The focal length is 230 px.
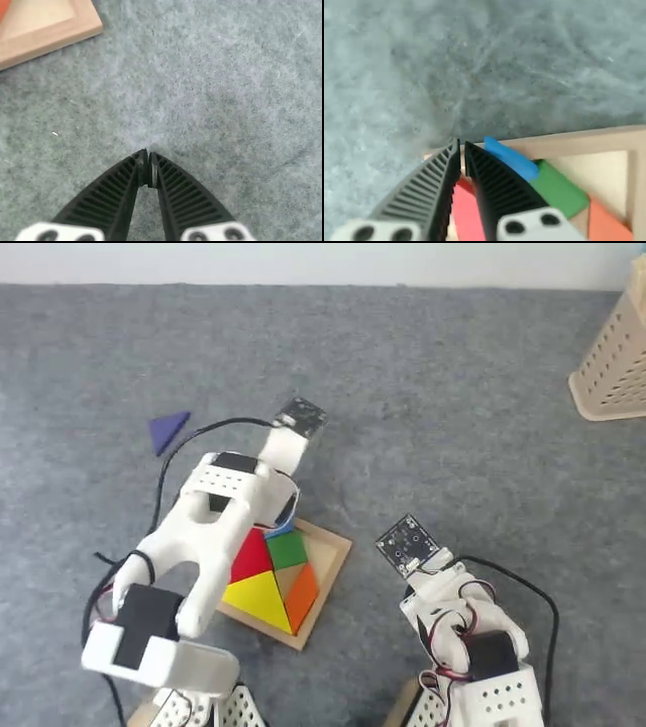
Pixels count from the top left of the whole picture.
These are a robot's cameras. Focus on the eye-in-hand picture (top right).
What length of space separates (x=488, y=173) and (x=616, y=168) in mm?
79

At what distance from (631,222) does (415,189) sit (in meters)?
0.126

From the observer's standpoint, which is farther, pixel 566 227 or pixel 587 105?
pixel 587 105

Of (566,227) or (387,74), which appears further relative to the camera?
(387,74)

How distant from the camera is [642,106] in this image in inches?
4.87

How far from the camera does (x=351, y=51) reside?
0.123m

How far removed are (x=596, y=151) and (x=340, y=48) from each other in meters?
0.148

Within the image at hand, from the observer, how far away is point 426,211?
0.079m

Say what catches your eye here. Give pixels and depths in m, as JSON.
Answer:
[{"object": "smooth pale wooden tray", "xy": [576, 142], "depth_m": 0.120}]

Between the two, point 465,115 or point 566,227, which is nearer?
point 566,227

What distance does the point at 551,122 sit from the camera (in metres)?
0.128

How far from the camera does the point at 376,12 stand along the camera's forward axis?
11.7cm

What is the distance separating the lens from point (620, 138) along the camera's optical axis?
0.390 feet

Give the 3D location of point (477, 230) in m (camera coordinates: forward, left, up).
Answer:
(0.136, 0.004, -0.066)

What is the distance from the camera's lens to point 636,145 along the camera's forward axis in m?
0.120

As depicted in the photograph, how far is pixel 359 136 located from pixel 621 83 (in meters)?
0.151

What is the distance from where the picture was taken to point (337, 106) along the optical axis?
5.18 inches

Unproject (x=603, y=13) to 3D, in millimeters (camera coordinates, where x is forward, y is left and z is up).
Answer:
(112, -59, 53)
